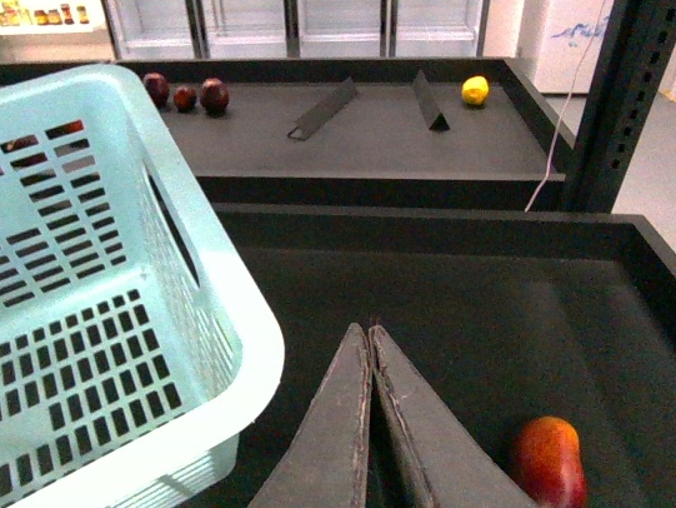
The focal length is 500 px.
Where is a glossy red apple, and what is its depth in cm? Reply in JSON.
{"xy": [545, 459], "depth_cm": 45.0}
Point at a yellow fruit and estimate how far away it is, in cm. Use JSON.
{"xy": [476, 86], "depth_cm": 129.3}
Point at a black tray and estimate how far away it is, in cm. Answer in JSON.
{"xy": [572, 318], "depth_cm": 67.1}
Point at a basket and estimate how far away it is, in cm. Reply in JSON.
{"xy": [104, 343], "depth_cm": 40.6}
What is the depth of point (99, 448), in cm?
35.3
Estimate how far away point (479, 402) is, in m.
0.560
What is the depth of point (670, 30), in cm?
60.9
